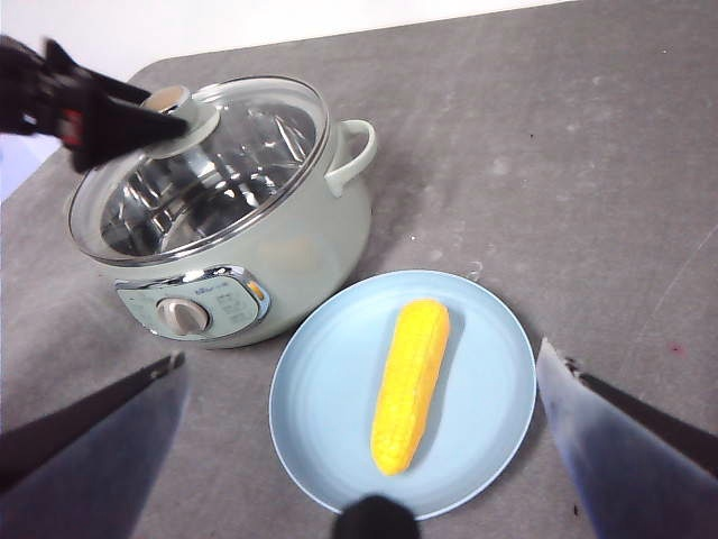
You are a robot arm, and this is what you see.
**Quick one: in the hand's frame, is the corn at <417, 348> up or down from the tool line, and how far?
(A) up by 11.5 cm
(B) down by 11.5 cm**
B

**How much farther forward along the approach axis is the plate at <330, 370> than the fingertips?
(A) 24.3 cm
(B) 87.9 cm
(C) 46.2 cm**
A

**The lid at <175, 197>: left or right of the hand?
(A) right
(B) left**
B

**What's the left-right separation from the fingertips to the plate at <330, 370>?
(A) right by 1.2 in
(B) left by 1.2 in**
B

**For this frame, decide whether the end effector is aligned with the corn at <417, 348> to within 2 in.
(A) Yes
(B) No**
B

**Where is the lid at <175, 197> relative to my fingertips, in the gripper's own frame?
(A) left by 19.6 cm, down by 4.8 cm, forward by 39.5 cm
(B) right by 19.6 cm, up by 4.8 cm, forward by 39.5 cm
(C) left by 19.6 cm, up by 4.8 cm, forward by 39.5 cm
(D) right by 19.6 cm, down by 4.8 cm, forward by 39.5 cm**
A

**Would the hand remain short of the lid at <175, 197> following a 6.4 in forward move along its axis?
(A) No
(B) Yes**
B

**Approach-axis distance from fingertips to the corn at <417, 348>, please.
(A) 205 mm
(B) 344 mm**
A

